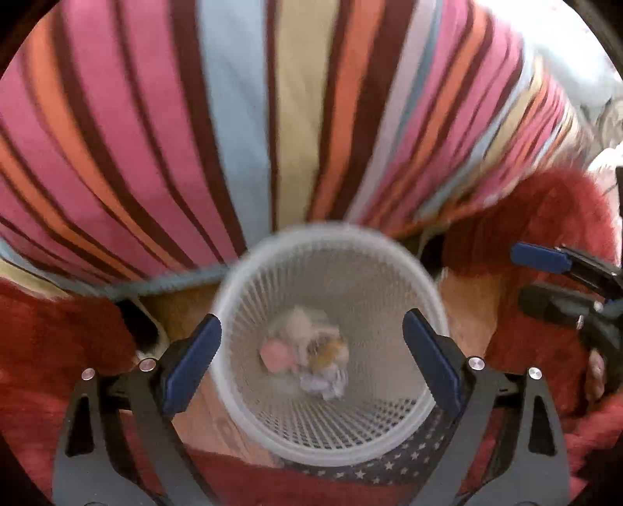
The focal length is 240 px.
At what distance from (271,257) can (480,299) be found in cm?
60.1

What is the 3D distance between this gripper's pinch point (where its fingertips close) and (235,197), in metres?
0.139

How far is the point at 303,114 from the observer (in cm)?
15.2

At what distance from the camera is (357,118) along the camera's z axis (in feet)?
0.542

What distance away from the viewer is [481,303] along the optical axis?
0.528m

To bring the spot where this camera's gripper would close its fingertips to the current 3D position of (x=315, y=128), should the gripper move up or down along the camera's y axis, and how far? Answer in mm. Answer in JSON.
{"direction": "up", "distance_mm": 132}

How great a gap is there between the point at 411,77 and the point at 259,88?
11.5 centimetres

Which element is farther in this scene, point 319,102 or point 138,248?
point 138,248

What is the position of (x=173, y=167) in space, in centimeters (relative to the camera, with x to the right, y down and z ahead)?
(-10.7, -6.8, 15.6)

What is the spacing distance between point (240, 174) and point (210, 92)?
8.2cm

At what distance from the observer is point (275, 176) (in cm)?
20.3

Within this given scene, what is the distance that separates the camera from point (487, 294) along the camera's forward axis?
544 mm

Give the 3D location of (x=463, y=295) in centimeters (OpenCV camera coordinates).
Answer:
(39.2, 10.4, 52.3)

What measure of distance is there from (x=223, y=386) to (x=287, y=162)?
0.666 ft

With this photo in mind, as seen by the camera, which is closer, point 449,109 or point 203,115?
point 203,115

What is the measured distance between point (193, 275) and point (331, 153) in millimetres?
263

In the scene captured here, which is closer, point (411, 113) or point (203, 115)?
point (203, 115)

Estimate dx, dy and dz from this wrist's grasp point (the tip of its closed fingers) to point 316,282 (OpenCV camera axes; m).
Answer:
(0.008, 0.001, 0.184)

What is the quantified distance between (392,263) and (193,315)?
38.2 cm

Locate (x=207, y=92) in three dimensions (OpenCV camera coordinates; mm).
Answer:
(-64, -100, 114)

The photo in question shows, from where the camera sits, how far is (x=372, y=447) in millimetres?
185

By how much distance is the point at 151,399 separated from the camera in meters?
0.050

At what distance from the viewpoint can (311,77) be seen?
125 millimetres

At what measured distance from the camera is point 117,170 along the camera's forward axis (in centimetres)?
13.4

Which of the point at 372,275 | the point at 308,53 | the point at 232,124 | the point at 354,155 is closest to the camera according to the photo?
the point at 308,53

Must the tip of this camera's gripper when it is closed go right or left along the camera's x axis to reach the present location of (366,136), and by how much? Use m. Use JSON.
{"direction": "right", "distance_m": 0.048}

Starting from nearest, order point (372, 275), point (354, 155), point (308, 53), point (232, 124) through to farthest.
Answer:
point (308, 53) → point (232, 124) → point (354, 155) → point (372, 275)
